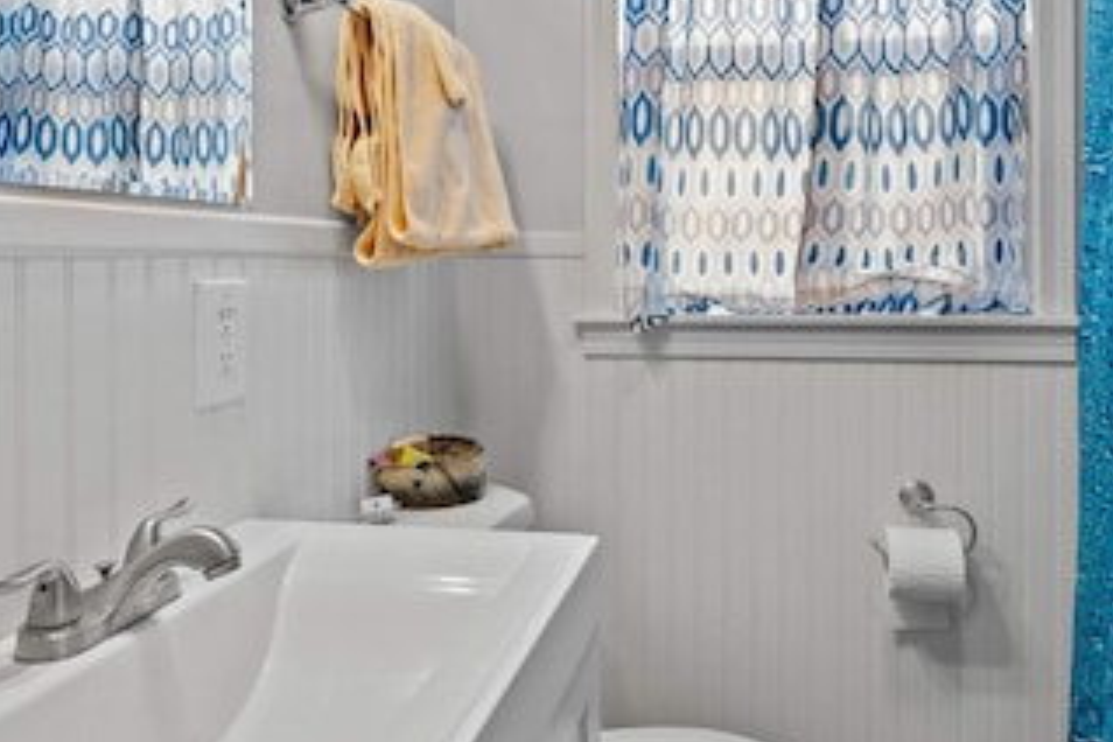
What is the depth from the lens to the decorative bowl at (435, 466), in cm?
147.9
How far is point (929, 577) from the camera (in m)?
1.616
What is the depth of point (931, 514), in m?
1.718
